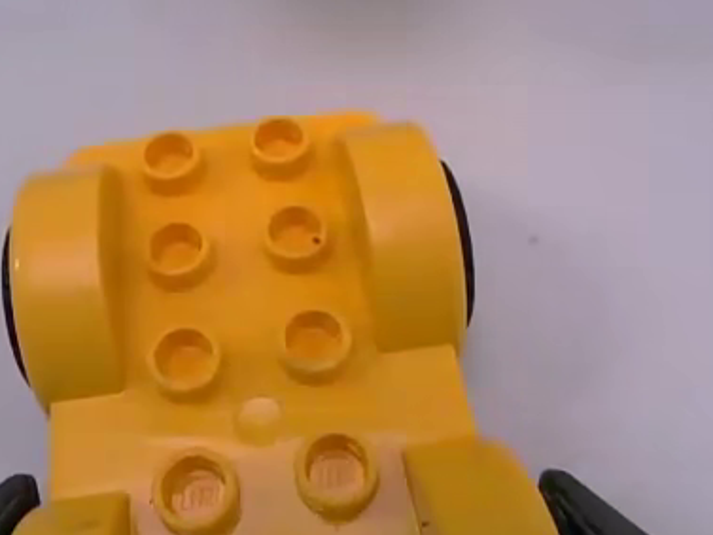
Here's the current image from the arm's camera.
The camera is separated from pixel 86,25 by 156 mm.
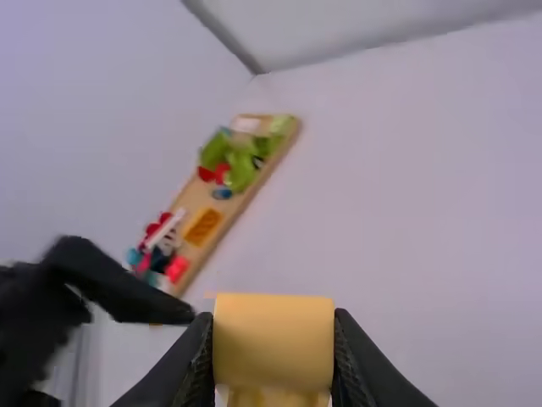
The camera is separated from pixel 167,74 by 741 mm.
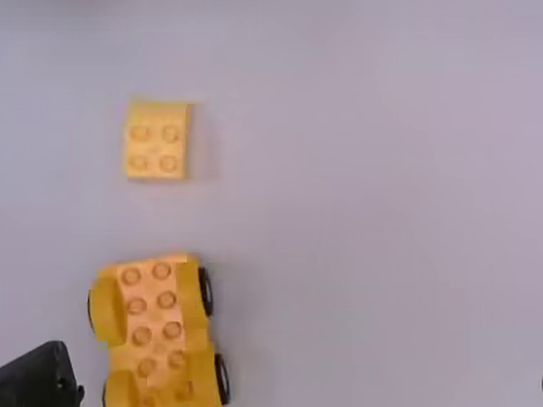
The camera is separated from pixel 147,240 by 283 mm.
